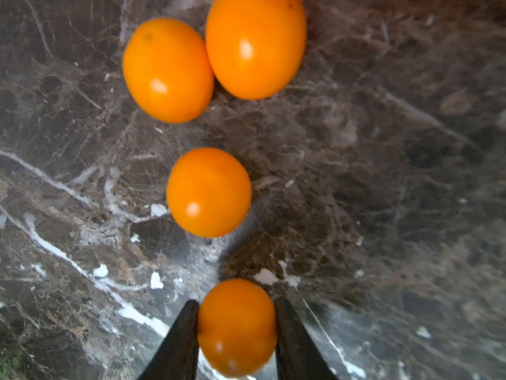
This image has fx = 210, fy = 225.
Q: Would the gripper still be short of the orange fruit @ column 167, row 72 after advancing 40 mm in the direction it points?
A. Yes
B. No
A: B
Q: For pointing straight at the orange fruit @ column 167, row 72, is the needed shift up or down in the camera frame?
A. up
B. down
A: A
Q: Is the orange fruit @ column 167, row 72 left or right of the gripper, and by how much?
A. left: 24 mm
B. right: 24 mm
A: A
